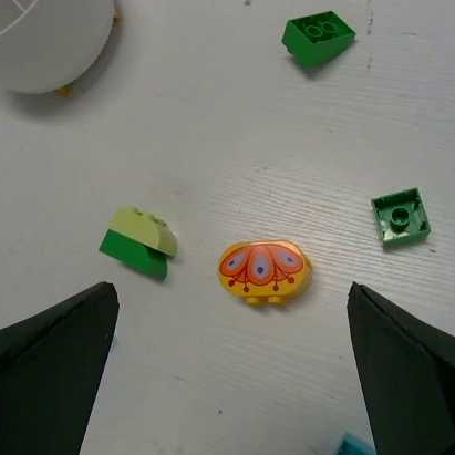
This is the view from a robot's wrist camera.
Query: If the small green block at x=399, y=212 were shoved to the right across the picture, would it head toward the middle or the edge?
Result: the edge
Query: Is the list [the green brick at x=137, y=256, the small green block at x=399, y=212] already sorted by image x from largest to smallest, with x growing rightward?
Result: no
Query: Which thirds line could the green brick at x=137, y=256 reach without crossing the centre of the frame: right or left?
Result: left
